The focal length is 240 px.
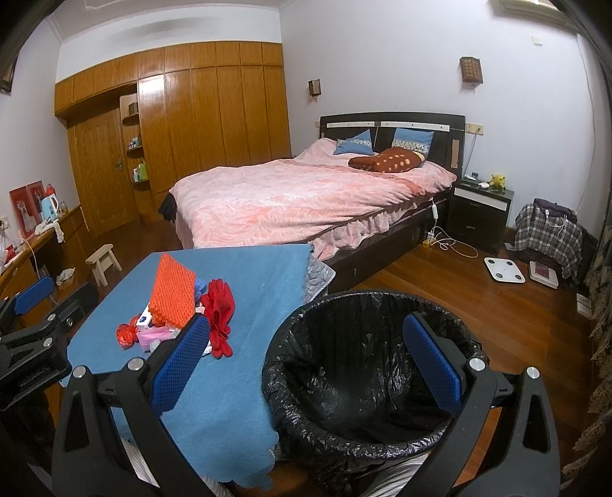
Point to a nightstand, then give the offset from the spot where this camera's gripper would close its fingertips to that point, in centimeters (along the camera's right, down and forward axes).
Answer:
(480, 210), offset (126.9, -33.3, 122.9)

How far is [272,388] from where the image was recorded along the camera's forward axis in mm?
264

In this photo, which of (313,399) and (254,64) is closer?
(313,399)

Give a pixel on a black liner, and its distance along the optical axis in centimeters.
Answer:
(367, 367), 43.0 centimeters

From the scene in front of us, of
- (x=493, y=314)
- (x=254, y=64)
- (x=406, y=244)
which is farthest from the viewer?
(x=254, y=64)

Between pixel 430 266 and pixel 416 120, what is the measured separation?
142.8cm

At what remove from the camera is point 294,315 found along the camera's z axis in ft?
1.33

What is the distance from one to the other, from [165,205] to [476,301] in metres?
2.39

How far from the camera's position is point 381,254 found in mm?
1316

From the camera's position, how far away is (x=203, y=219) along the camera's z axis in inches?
33.99

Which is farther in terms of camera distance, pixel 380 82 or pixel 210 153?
pixel 210 153

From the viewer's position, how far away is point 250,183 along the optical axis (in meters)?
1.45

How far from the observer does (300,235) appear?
0.94m

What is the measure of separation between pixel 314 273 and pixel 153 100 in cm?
320.8

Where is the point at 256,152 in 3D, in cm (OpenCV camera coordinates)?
(-78.2, -151.5, 334.3)

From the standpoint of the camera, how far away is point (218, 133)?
2874mm

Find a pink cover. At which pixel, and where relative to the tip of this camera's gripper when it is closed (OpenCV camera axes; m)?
[298, 191], offset (-0.042, -0.333, 1.016)

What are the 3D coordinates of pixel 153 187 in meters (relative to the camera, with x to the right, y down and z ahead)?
(-2.087, -0.860, 2.602)

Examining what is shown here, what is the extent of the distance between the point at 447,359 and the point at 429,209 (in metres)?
1.69

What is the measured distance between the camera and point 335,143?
8.274 feet

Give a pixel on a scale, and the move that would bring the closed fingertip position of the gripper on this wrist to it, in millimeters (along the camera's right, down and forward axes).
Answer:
(503, 269), offset (1347, 92, 1059)
